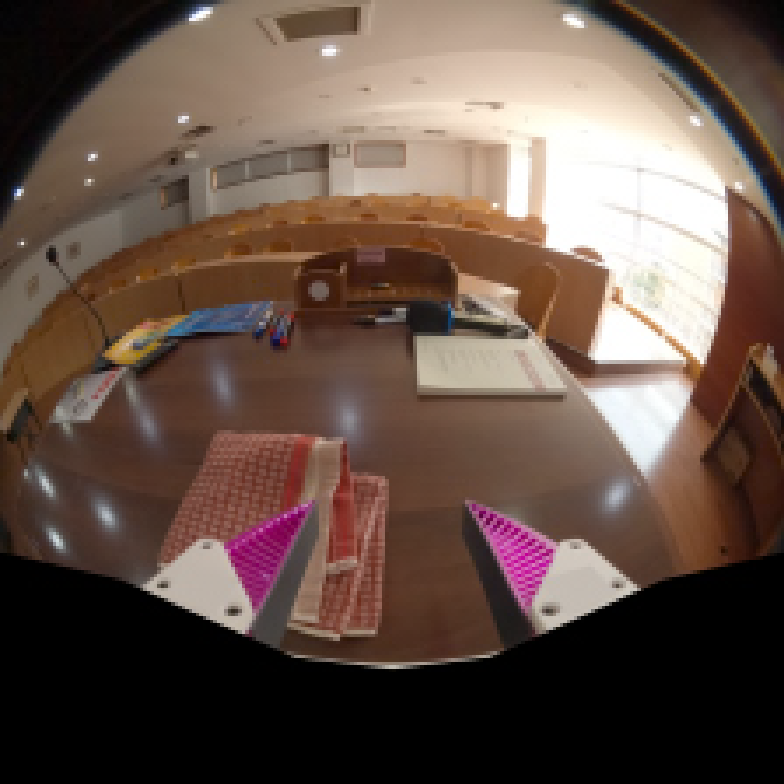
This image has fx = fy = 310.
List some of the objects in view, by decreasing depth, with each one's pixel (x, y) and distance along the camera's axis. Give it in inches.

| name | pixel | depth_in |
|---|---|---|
| wooden chair | [236, 250] | 118.7 |
| wooden chair | [435, 246] | 99.9 |
| wooden chair | [540, 285] | 72.4 |
| wooden desk organizer | [348, 278] | 30.0 |
| blue magazine | [243, 316] | 28.5 |
| black microphone | [425, 316] | 23.9 |
| white notebook | [446, 365] | 20.1 |
| red patterned cloth | [243, 481] | 10.6 |

